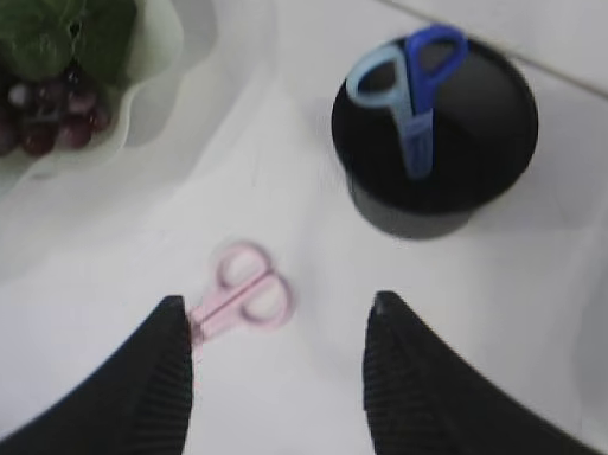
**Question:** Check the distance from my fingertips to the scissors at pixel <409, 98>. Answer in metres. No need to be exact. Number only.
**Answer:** 0.16

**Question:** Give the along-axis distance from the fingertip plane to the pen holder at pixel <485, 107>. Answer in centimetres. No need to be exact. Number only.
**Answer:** 16

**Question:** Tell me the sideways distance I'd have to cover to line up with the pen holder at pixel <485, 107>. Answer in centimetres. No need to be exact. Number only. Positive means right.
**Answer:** 10

